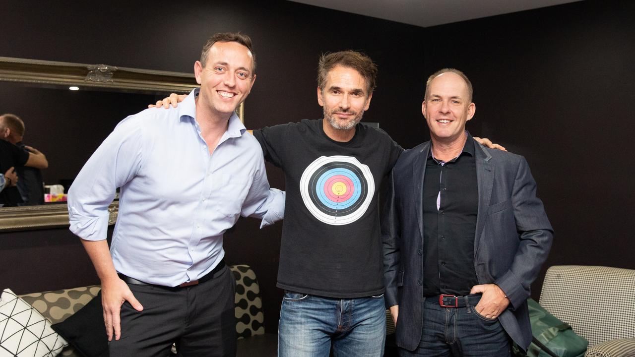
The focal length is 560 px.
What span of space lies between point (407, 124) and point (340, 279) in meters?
3.85

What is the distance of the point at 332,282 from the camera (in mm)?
2191

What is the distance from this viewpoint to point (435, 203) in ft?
7.79

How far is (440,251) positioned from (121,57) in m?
2.85

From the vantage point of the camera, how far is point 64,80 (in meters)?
3.74

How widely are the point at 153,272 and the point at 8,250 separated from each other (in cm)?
215

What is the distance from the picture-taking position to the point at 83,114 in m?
3.84

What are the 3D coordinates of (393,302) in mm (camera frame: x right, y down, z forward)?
(334, 543, 2447)

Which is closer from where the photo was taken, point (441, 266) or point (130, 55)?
point (441, 266)

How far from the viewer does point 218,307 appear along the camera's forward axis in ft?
6.92

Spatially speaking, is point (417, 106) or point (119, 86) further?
point (417, 106)

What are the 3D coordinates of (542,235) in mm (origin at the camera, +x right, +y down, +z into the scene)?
(941, 237, 2330)

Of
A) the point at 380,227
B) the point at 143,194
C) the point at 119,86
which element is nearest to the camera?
the point at 143,194

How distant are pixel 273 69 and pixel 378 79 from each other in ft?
4.11

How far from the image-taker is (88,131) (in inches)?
152

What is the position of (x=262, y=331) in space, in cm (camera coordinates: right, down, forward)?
(-42, 116, 421)

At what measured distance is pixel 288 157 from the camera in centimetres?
236

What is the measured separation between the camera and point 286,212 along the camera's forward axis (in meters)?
2.35

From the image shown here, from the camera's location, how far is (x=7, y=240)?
3611 mm

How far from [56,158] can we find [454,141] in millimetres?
2694

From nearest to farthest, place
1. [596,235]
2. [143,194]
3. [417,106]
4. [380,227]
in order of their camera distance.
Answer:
1. [143,194]
2. [380,227]
3. [596,235]
4. [417,106]

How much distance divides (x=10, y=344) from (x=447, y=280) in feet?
8.09

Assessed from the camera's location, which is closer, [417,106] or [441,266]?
[441,266]
